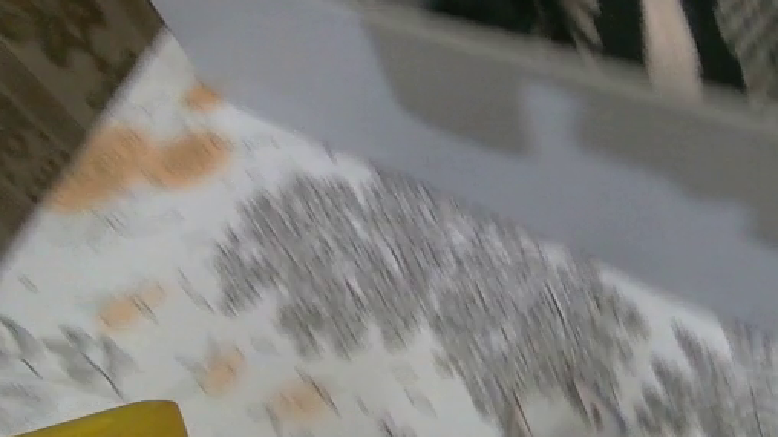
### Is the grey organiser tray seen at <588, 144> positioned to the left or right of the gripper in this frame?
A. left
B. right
B.

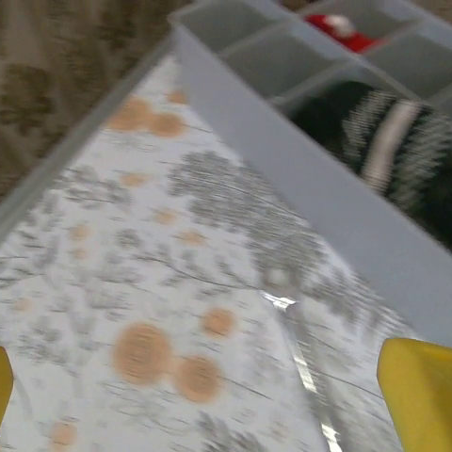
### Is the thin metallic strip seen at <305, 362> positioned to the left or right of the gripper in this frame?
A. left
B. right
B.

